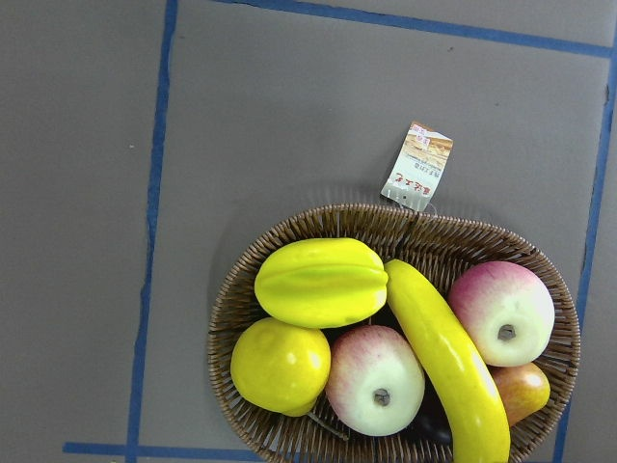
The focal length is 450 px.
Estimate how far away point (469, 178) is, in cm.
40.4
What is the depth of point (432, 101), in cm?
39.6
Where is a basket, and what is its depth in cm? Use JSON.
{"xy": [442, 246], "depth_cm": 38.7}
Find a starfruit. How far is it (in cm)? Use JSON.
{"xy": [315, 282], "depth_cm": 32.8}
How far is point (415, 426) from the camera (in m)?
0.368
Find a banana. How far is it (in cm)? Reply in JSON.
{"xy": [442, 344], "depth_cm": 32.8}
